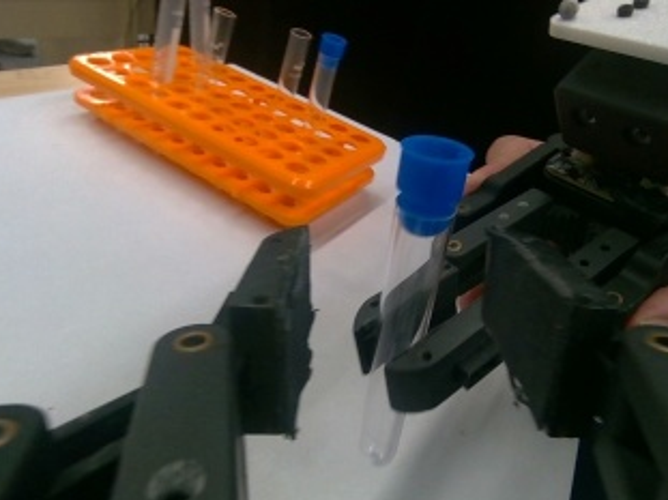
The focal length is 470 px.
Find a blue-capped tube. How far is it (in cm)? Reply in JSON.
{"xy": [437, 157], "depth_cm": 10.9}
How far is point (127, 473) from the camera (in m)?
0.049
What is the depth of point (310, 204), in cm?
33.5
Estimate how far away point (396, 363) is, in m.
0.127
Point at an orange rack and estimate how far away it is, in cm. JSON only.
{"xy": [271, 149], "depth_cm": 33.2}
